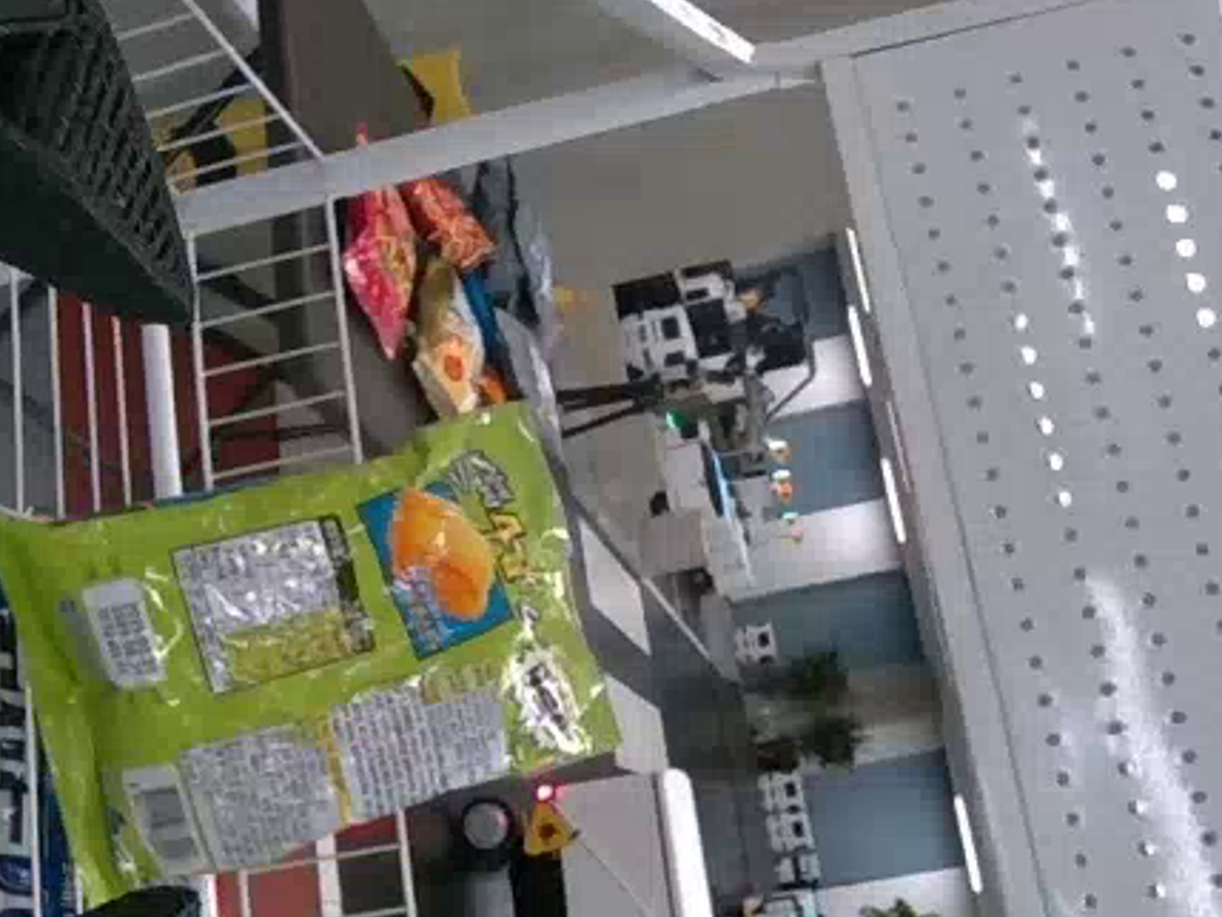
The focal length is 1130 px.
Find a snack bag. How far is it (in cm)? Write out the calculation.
Location: (297, 656)
Endpoints: (37, 711), (568, 578)
Size in pixels = √((568 − 37)² + (711 − 578)²) = 547 px
Physical size ≈ 21.3 cm
Depth = focal length × physical size ÷ size in pixels = 1130 × 21.3 ÷ 547 = 44.0 cm
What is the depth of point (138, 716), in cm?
41.2
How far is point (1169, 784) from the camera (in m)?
0.44
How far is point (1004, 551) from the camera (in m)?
0.46
